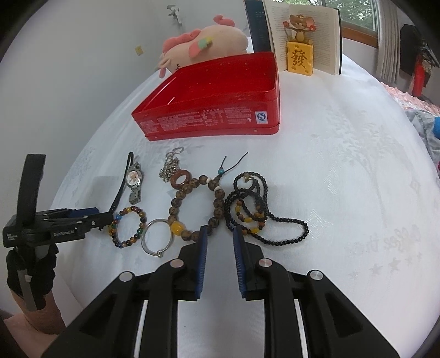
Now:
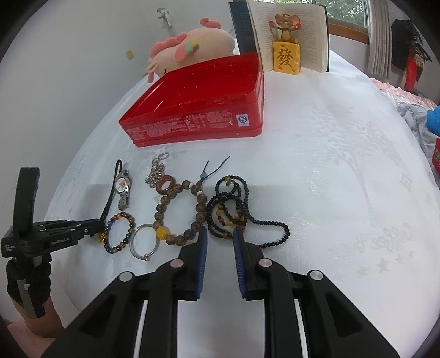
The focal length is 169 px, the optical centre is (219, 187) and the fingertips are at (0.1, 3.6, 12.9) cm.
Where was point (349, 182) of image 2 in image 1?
[363, 183]
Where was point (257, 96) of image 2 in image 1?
[276, 94]
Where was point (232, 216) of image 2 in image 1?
[251, 213]
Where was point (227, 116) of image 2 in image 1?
[246, 113]
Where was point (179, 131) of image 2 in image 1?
[196, 126]
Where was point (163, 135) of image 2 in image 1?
[178, 129]
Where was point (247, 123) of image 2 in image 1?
[265, 120]
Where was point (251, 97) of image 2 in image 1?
[271, 94]
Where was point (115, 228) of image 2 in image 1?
[125, 222]
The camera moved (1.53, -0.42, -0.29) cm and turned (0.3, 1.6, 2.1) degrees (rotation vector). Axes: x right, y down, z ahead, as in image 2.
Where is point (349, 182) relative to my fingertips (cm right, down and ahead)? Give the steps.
Same point in image 1: (363, 183)
Lens distortion: too large to triangulate
Depth by eye ≈ 15.2 cm
Right of the camera ≈ 14.9 cm
Down from the camera ≈ -0.7 cm
From the fingertips = (right, down, depth) - fingertips = (14.9, -0.7, 15.2) - (0.1, 3.6, 12.9) = (14.8, -4.3, 2.3) cm
Is that point where the fingertips would close? no
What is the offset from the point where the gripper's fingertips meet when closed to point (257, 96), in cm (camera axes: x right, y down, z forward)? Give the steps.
Same point in image 1: (276, 94)
Lens distortion: too large to triangulate
Depth by eye ≈ 18.4 cm
Right of the camera ≈ 4.7 cm
Down from the camera ≈ -11.3 cm
From the fingertips = (right, down, depth) - fingertips = (4.7, -11.3, 18.4) - (0.1, 3.6, 12.9) = (4.6, -14.9, 5.5) cm
Is that point where the fingertips would close? no
